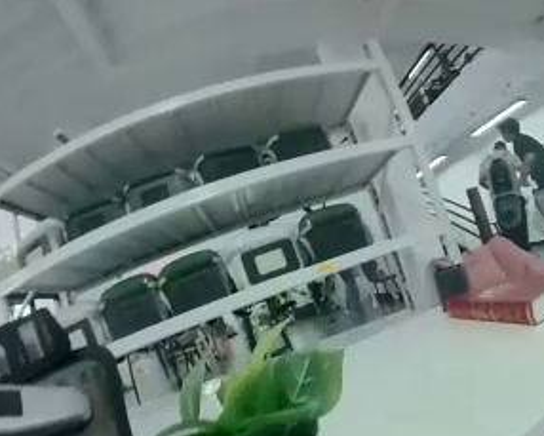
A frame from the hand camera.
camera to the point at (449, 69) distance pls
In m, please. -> About 4.32 m.
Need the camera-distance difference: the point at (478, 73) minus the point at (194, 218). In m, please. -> About 2.11 m.
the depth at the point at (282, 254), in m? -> About 1.26 m.
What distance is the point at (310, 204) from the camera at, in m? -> About 1.80 m.
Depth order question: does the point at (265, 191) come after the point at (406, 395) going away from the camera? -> Yes.
